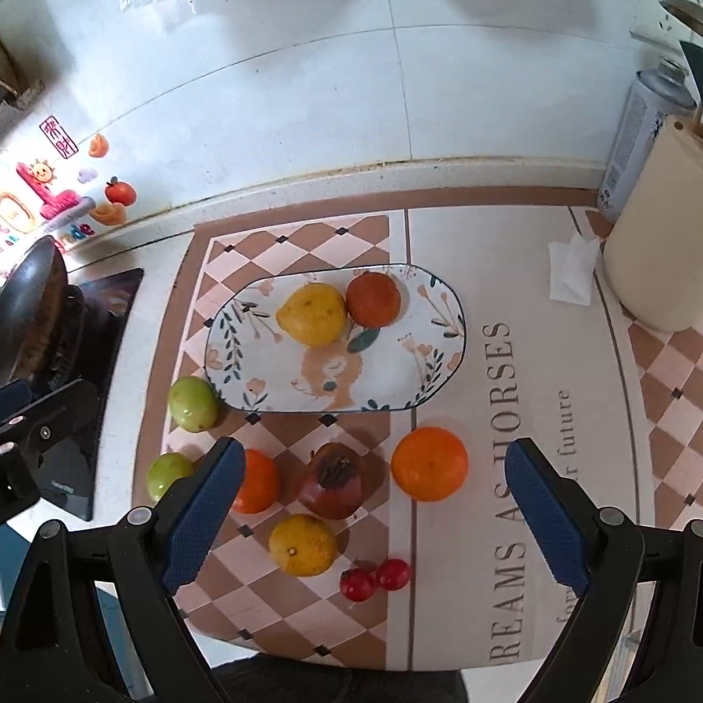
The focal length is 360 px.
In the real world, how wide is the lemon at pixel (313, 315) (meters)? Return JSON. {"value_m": 0.063}
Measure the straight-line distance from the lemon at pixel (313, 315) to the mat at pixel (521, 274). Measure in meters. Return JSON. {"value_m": 0.241}
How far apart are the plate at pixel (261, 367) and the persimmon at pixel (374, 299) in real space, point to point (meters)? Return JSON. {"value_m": 0.148}
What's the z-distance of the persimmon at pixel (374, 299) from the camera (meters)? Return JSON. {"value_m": 0.336}
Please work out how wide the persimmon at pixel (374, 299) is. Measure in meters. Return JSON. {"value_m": 0.054}
